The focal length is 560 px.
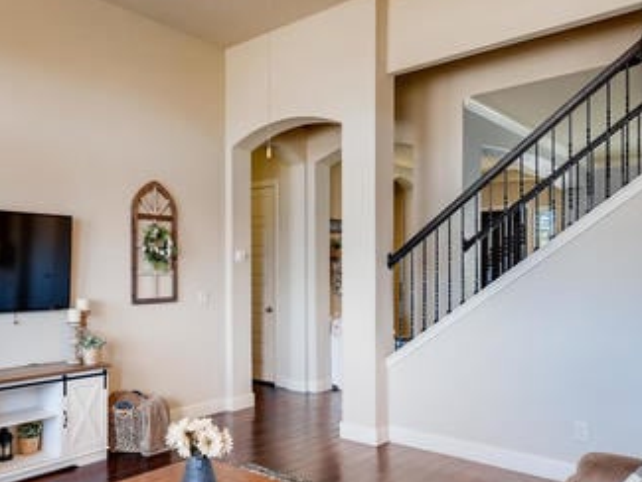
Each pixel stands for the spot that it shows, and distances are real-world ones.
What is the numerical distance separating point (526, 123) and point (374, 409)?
4486 mm

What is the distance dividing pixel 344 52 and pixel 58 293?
3033mm

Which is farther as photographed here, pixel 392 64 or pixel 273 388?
pixel 273 388

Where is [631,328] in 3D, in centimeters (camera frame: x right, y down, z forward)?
(186, 56, 387)

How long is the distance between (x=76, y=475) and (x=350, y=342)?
7.85 ft

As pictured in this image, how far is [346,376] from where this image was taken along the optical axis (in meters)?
4.79

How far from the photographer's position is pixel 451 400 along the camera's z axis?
4.48 meters

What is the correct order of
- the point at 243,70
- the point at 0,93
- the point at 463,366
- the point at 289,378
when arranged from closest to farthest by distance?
1. the point at 0,93
2. the point at 463,366
3. the point at 243,70
4. the point at 289,378

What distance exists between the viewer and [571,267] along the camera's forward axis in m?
4.08

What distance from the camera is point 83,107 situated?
428cm

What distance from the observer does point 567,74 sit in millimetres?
5208

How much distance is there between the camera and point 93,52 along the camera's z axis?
173 inches

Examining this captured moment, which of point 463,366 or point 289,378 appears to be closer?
point 463,366

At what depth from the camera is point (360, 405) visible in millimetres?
4700

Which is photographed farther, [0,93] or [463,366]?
[463,366]

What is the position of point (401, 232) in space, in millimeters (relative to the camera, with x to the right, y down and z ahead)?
(937, -94, 7299)

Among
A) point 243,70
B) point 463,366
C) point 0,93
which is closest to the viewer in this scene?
point 0,93

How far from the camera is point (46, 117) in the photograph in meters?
4.01

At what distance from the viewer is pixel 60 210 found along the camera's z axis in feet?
13.4

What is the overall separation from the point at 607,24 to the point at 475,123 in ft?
4.71

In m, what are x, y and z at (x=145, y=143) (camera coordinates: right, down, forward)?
(-1.55, -0.85, 4.78)

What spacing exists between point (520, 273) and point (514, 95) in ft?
8.36

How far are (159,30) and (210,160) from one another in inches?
49.0
